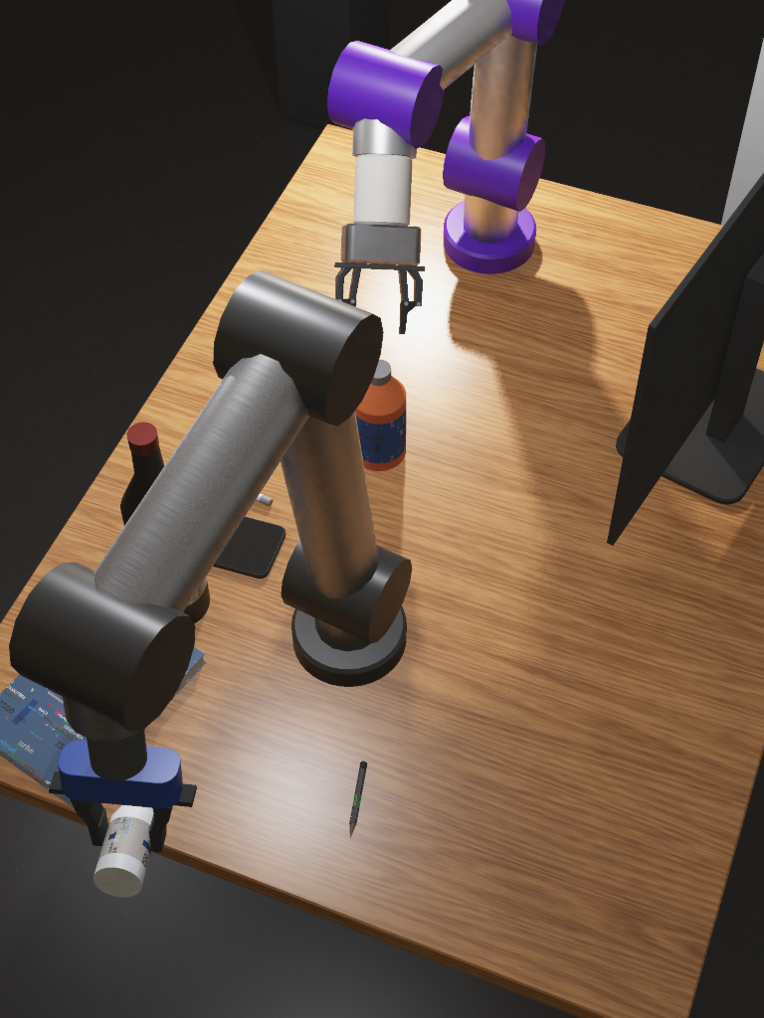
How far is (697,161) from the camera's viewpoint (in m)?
3.573

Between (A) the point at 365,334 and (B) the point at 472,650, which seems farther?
(B) the point at 472,650

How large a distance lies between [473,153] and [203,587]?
0.675 meters

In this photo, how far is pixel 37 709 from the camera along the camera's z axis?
1633 mm

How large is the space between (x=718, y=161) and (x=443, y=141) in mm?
654

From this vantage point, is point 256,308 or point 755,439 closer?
point 256,308

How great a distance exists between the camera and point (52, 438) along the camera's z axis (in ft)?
10.084

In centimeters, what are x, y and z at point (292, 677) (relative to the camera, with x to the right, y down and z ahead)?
(-9.9, 18.7, 167.5)

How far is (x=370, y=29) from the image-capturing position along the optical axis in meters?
3.528

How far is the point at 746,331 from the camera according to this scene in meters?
1.709

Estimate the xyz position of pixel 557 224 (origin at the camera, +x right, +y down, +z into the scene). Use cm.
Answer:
(24.6, -39.9, 211.3)

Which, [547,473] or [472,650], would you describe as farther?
[547,473]

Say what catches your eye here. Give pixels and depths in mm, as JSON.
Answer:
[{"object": "pencil", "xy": [357, 796], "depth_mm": 1580}, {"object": "monitor", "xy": [699, 370], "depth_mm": 1671}]

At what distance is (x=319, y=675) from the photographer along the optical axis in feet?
5.445

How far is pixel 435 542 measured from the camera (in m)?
1.785

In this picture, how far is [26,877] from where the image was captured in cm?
250.5

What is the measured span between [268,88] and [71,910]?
7.012 feet

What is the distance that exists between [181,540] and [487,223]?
0.985m
